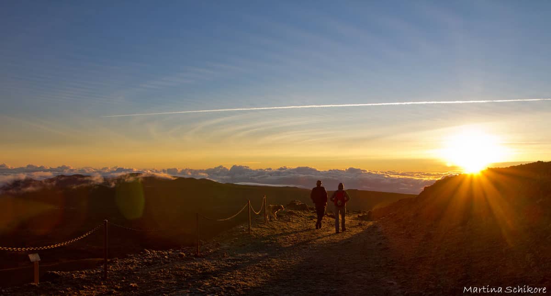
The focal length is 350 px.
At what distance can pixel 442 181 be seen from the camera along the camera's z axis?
19.6 metres

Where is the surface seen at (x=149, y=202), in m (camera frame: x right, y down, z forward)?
(-18.46, 7.93, 50.81)

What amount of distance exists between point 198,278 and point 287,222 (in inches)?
389

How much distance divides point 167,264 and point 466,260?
27.7ft

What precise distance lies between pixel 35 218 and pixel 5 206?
16.7 metres

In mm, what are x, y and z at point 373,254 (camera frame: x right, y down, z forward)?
(2963, 3218, 10438)

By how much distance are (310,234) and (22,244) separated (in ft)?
70.2

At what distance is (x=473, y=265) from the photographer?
7840 millimetres

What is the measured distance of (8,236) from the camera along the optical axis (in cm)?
2714

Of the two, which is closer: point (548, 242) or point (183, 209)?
point (548, 242)

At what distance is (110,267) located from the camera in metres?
10.4

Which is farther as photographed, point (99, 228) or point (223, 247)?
point (99, 228)

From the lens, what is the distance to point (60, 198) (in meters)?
55.6

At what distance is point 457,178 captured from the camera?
1783cm

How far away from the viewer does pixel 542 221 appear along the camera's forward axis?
861 centimetres

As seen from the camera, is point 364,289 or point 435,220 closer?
point 364,289

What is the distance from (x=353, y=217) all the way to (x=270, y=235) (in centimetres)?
969

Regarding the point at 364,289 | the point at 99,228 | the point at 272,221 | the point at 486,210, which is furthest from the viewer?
the point at 99,228

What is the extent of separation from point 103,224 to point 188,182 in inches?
2746

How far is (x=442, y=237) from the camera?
10742mm

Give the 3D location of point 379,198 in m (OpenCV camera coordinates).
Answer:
(15.73, 7.57, 52.47)

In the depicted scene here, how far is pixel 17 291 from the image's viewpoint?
7953mm

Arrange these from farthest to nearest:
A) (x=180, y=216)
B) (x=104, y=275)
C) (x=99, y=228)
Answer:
(x=180, y=216) → (x=99, y=228) → (x=104, y=275)
